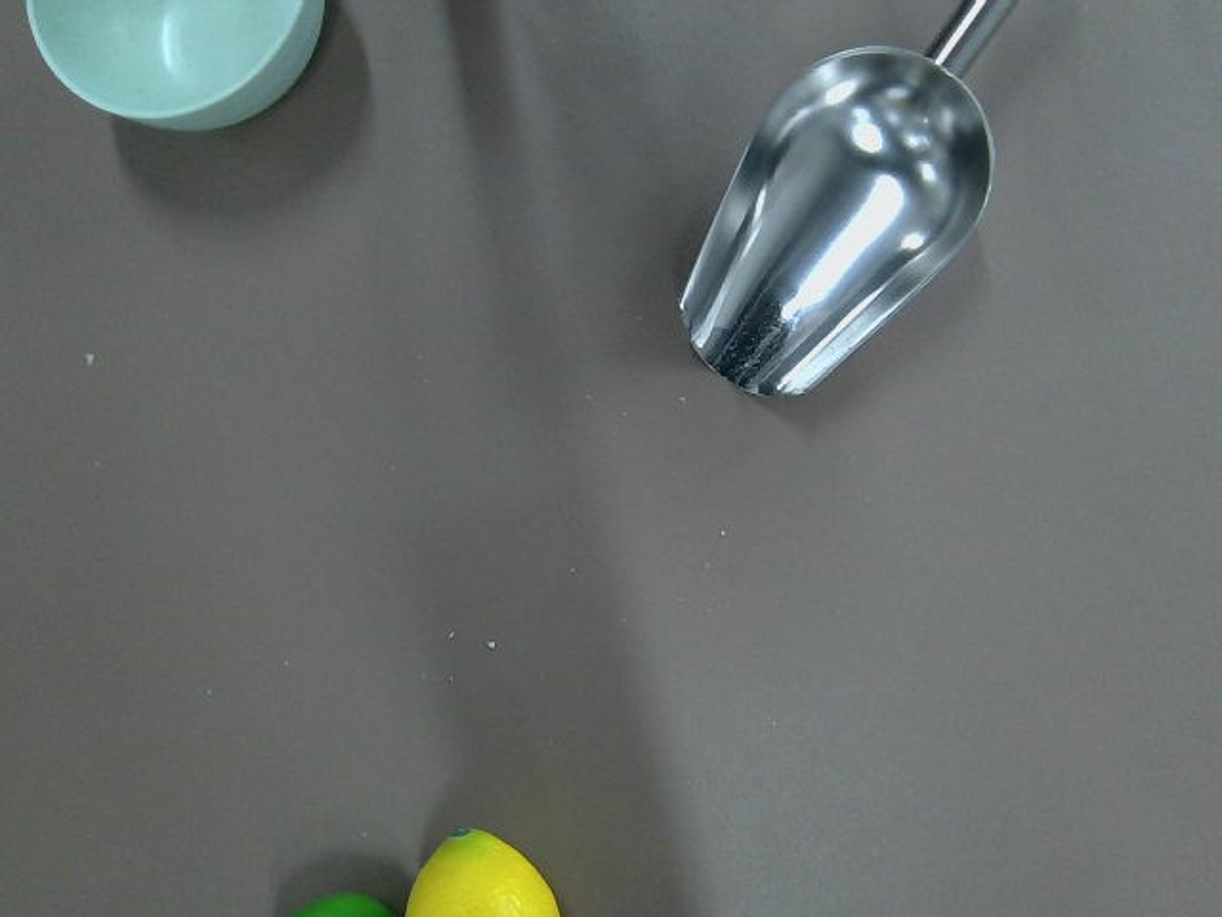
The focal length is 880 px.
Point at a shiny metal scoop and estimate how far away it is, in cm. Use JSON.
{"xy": [860, 190], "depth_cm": 37.3}
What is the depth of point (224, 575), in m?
0.426
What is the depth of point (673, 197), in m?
0.408
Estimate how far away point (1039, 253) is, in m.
0.386
